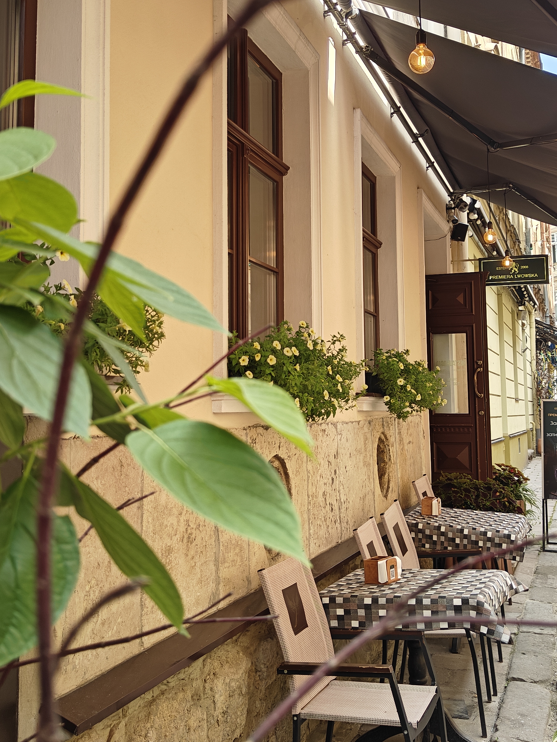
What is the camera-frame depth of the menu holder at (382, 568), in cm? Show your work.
Edge pixels: (363, 569), (401, 569)
True span across the line of sight ≈ 17.3 cm
Apparent span = 401 - 363 = 38 px
Focal length ≈ 880 px
Depth = focal length * true span / apparent span = 880 * 17.3 / 38 = 400.6 cm
